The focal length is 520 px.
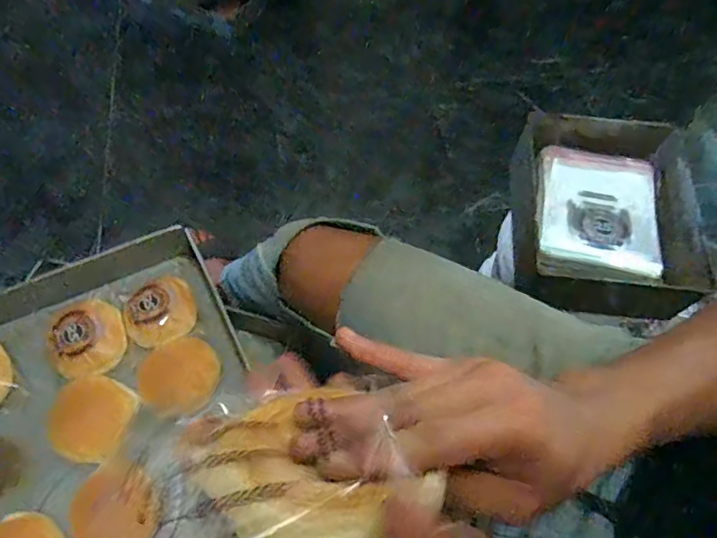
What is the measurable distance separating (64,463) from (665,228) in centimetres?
89.0

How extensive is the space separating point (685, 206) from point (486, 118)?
1.017ft

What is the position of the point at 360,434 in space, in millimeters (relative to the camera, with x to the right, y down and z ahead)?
(1, 76, 239)

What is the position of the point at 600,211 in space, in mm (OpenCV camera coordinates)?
(331, -79, 712)

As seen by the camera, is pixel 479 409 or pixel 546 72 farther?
pixel 546 72

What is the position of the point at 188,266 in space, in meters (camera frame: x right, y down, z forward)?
(-0.264, -0.004, 0.809)

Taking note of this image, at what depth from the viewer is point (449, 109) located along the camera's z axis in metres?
0.828

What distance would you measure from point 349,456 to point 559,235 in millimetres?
533

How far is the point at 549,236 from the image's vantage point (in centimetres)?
66.9

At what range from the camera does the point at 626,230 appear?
69.5cm

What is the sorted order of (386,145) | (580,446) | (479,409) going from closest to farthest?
(479,409), (580,446), (386,145)

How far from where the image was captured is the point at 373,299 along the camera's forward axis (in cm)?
52.2

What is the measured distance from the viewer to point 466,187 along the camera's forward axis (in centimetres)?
96.4

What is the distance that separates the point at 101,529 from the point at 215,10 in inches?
51.65

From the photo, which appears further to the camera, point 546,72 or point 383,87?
point 383,87

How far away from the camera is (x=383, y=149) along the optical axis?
3.235 feet

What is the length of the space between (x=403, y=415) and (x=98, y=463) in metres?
0.569

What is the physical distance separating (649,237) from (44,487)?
84.3cm

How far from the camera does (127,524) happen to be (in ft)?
2.082

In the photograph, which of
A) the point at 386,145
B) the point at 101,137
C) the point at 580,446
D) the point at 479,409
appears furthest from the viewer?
the point at 101,137

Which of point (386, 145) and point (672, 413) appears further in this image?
point (386, 145)

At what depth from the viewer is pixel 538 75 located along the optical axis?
2.396 ft

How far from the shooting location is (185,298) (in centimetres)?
75.3
